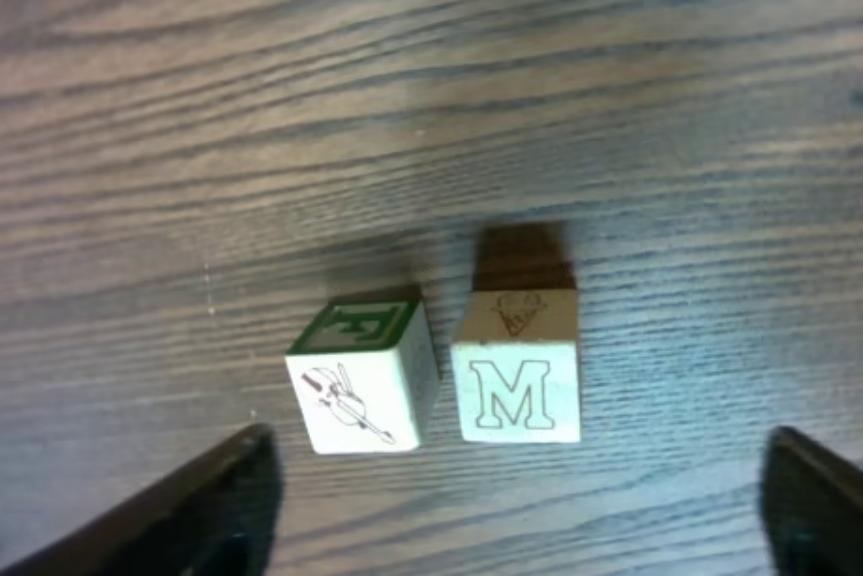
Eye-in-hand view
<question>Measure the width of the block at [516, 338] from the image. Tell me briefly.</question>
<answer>roughly 29 mm</answer>
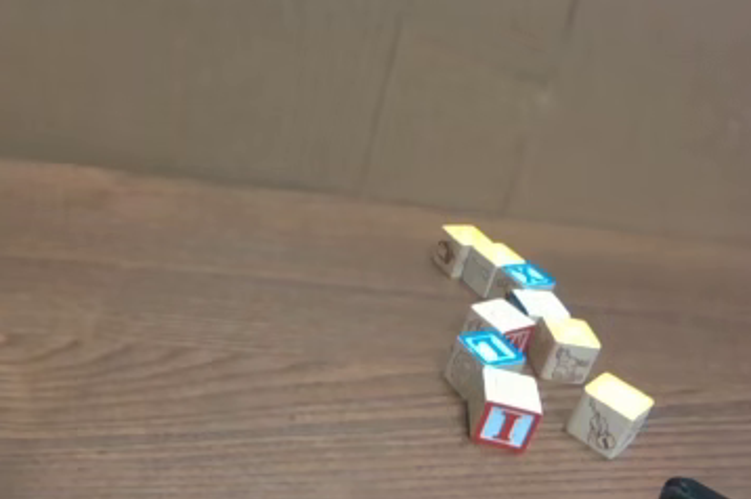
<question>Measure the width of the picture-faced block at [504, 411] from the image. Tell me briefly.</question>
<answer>roughly 35 mm</answer>
